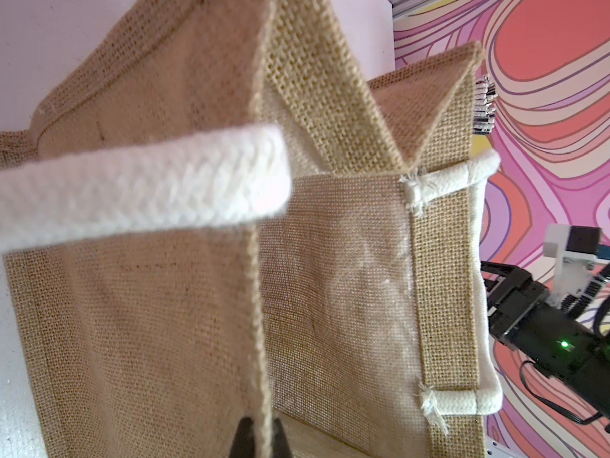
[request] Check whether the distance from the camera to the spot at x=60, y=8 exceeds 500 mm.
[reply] no
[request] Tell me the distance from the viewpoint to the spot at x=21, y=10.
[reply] 206 mm
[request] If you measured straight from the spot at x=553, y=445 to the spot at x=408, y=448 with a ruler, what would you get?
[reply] 783 mm
